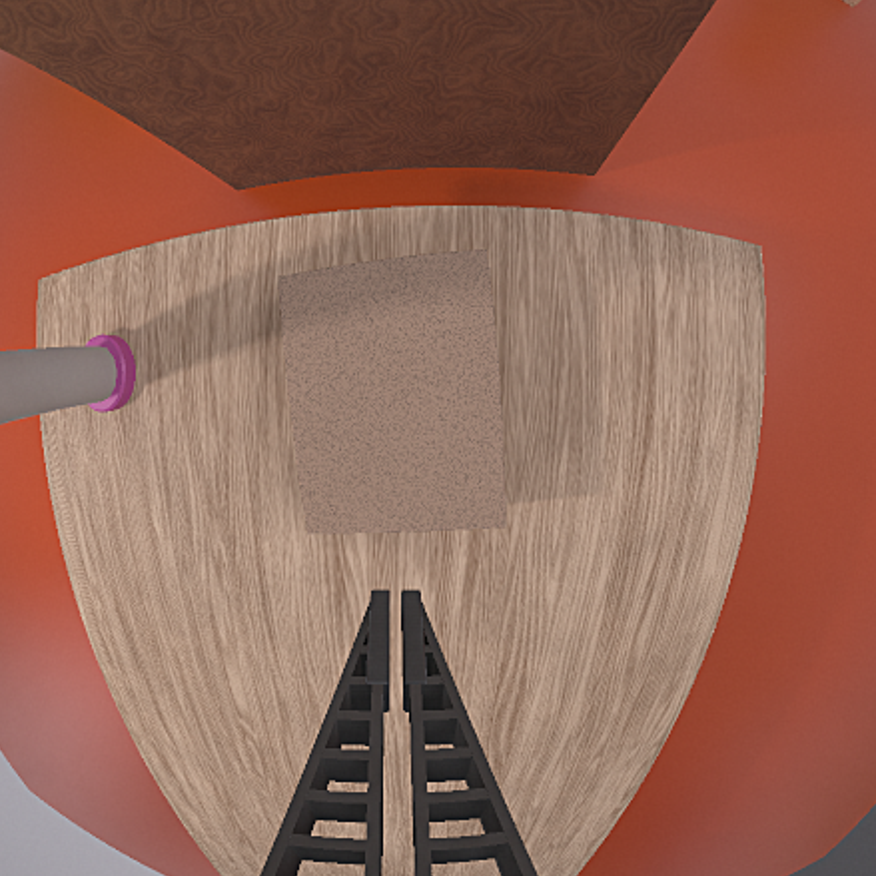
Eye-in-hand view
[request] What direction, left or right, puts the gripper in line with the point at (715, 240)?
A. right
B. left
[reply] A. right
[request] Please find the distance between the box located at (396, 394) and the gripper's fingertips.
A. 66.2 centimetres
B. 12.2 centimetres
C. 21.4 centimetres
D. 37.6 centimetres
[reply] C. 21.4 centimetres
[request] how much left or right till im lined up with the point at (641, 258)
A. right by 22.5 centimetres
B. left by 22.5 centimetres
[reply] A. right by 22.5 centimetres
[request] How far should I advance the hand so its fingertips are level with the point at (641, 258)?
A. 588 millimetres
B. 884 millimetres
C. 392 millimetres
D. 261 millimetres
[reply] D. 261 millimetres
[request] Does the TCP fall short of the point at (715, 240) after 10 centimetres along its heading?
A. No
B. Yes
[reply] B. Yes
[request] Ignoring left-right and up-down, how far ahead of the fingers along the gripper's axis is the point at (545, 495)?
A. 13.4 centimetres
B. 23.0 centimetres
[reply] B. 23.0 centimetres
